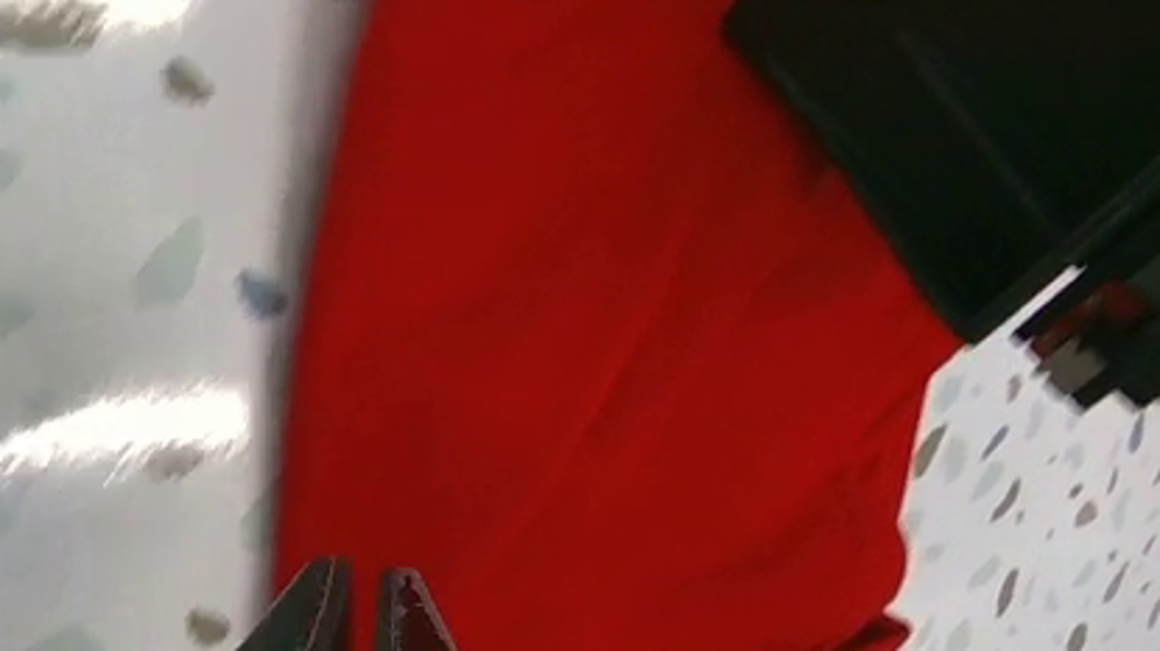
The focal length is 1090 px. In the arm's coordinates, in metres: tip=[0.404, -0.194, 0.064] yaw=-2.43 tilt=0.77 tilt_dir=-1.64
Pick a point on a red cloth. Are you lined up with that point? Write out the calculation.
Red cloth: pixel (619, 353)
Where the gripper would land if lowered vertically: (195, 459)
Gap right in the picture ≈ 0.089 m
Gap up in the picture ≈ 0.009 m
Picture right, in the arm's axes = (cos(yaw), sin(yaw)) = (cos(-2.43), sin(-2.43)) = (-0.757, -0.653)
Picture up, in the arm's axes = (-sin(yaw), cos(yaw)) = (0.653, -0.757)
Move = gap right × picture right + gap up × picture up = 0.089 × (-0.757, -0.653) + 0.009 × (0.653, -0.757) = (-0.061, -0.065) m
Goal = tip + move = (0.404, -0.194) + (-0.061, -0.065) = (0.343, -0.259) m
Length of the move = √((-0.061)² + (-0.065)²) = 0.089 m
Lined up (within 0.02 m)? 0.089 ≥ 0.02, so no
